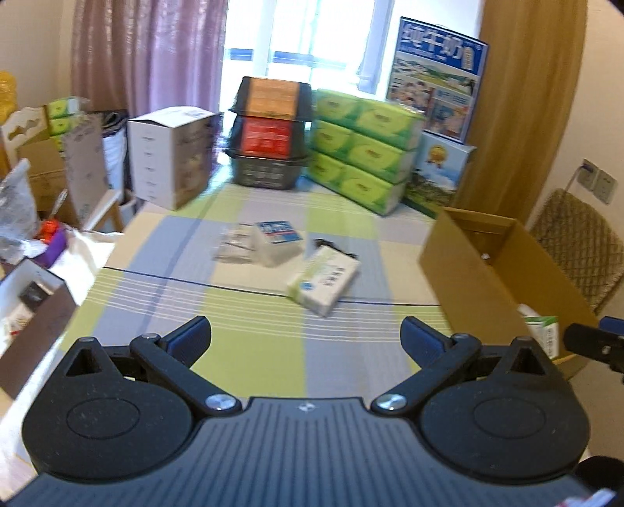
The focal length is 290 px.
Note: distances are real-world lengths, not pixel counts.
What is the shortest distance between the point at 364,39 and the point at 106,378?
1.890 metres

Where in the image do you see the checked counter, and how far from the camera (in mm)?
(250, 351), 347 mm

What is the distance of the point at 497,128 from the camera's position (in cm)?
70.2

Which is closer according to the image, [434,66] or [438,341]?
[438,341]

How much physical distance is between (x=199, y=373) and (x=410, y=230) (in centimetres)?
53.0

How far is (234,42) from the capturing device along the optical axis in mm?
1356

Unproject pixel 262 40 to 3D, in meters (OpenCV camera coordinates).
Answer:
(-0.251, -1.186, 1.341)

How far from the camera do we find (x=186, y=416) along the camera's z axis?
0.170ft

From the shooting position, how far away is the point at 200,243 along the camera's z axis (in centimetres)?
49.5

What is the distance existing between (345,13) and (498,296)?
174.4 centimetres

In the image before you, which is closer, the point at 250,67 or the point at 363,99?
the point at 363,99

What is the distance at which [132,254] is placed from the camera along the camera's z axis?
0.441 meters

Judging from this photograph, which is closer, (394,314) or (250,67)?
(394,314)

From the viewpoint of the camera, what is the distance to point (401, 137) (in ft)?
1.831

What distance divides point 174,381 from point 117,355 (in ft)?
0.103

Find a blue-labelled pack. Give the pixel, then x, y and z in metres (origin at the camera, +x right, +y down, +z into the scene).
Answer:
[279, 238], at (-0.044, -0.016, 0.470)

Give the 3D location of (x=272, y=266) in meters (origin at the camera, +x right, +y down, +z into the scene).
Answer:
(-0.057, 0.030, 0.479)

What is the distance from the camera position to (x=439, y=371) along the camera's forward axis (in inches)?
2.79

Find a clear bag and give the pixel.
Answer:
(234,248)

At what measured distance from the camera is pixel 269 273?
18.34 inches
